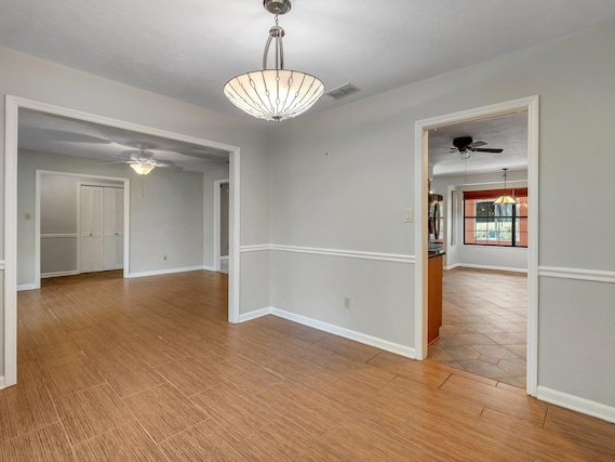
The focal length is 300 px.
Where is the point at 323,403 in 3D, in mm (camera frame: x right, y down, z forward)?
(119, 1212, 2104)

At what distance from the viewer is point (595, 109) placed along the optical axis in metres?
1.88

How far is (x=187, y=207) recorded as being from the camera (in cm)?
772

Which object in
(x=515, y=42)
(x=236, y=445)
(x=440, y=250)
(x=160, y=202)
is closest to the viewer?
(x=236, y=445)

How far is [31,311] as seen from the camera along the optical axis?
434 cm

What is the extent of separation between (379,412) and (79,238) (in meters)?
7.93

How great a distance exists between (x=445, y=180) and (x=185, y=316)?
7.29 m

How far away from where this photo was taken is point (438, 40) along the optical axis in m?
2.06

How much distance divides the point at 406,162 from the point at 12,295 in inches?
133

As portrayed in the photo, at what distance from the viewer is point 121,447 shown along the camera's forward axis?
5.65 ft

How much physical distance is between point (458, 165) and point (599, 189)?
16.1 feet

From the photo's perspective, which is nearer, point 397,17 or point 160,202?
point 397,17

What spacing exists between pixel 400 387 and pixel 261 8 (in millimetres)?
2747

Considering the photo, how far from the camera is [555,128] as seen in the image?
202 centimetres

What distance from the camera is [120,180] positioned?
6687 millimetres

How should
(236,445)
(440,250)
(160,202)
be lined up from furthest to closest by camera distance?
(160,202) → (440,250) → (236,445)

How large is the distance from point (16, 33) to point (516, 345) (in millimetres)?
4924

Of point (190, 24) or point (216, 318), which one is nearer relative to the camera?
point (190, 24)

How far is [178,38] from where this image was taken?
2116 millimetres

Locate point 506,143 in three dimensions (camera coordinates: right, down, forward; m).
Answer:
(3.15, -1.38, 4.57)

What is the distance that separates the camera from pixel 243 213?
12.6 feet

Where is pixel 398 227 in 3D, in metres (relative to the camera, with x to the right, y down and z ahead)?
(0.88, -0.03, 2.85)

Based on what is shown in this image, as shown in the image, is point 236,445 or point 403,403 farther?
point 403,403
